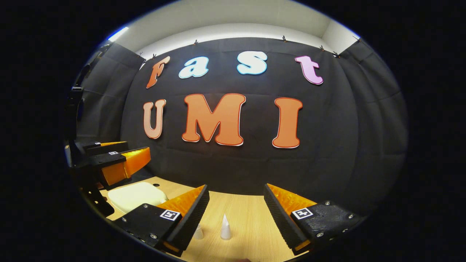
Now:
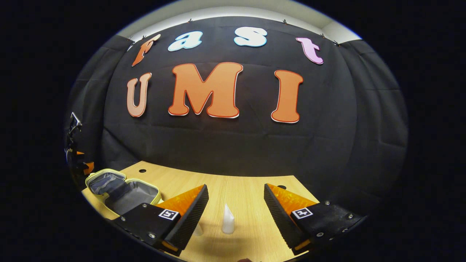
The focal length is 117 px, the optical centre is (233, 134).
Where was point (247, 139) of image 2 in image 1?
[250, 163]
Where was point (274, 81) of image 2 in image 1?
[275, 109]
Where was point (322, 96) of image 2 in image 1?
[322, 118]
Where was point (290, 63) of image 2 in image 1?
[289, 88]
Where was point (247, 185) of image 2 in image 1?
[251, 202]
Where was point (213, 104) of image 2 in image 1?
[220, 133]
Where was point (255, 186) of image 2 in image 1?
[258, 203]
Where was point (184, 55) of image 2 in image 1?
[194, 84]
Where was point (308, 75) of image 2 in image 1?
[308, 99]
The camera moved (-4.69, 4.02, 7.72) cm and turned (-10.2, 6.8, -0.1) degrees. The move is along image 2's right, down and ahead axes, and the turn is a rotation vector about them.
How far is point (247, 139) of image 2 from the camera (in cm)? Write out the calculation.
In image 1: (250, 163)
Lens distortion: too large to triangulate
Depth ≈ 56.4 cm
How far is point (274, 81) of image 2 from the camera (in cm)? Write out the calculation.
In image 1: (275, 109)
Lens distortion: too large to triangulate
Depth ≈ 48.9 cm
